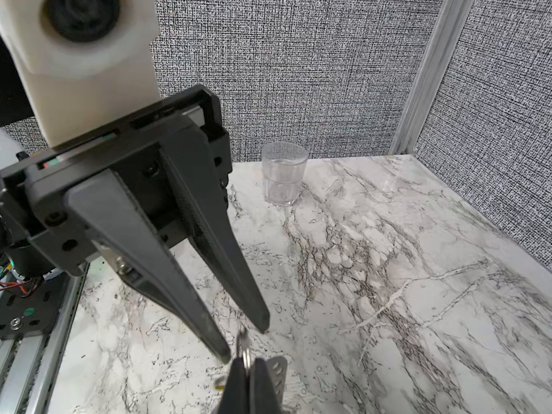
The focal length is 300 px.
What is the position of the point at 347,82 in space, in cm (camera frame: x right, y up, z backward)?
(16.3, 27.5, -71.2)

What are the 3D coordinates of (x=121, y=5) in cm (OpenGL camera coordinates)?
(-4.1, 4.9, -7.4)

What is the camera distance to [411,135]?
0.814 m

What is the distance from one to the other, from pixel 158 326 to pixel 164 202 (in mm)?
261

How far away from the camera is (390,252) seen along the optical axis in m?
0.501

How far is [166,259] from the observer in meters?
0.106

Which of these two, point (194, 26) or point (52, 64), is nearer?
point (52, 64)

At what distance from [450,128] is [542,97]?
0.581ft

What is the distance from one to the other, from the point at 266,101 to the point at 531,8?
0.492 meters

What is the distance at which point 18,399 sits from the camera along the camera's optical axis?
273 mm

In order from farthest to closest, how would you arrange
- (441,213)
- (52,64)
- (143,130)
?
(441,213), (143,130), (52,64)

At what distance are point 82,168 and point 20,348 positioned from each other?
1.089 ft

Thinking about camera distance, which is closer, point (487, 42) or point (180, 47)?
point (180, 47)

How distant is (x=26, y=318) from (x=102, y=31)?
0.390 metres

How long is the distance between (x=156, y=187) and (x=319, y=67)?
0.625m

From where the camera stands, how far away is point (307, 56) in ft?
2.148

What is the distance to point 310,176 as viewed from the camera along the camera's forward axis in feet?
2.155

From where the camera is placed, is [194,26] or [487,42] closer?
[194,26]

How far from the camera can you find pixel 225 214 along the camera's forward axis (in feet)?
0.392

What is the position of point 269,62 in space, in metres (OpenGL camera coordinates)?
(-0.019, 0.291, -0.639)

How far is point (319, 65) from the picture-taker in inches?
26.50

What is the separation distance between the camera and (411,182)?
0.679 m

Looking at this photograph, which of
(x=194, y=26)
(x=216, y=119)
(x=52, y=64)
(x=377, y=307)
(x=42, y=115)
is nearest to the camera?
(x=52, y=64)
